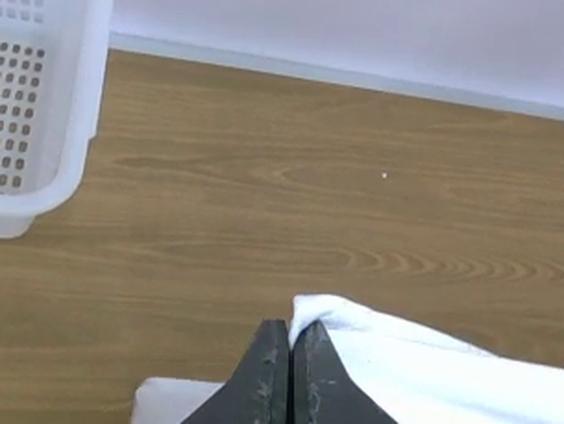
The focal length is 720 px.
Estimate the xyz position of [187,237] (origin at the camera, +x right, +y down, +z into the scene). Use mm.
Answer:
(-72, 18, 548)

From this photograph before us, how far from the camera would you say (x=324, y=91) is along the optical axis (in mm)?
664

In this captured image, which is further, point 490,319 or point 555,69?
point 555,69

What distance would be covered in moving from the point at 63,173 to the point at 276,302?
0.619ft

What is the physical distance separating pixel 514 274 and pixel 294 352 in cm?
53.0

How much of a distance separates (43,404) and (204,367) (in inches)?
4.25

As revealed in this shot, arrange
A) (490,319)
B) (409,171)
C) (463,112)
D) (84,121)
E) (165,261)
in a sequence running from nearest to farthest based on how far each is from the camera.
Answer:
(84,121) < (165,261) < (490,319) < (409,171) < (463,112)

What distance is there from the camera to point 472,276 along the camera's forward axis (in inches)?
23.58

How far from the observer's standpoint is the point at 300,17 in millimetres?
637

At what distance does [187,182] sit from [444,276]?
22.4 cm

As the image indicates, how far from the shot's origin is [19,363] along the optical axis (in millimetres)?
467

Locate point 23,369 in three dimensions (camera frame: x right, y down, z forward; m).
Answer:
(-0.169, 0.102, 0.467)

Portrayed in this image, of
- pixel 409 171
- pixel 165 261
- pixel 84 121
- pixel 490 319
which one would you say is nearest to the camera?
pixel 84 121

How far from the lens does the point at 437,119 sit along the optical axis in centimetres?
68.3

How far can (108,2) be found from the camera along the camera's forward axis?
512 millimetres

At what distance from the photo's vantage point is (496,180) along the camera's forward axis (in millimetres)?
663

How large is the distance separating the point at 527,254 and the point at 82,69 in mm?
400

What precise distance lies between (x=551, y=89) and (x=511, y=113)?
54 mm

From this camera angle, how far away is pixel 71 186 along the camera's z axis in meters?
0.429

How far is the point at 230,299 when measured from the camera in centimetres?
53.1

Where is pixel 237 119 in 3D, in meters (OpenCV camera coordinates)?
(-0.038, -0.080, 0.620)

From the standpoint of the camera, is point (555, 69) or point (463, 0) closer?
point (463, 0)

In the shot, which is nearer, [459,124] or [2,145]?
[2,145]
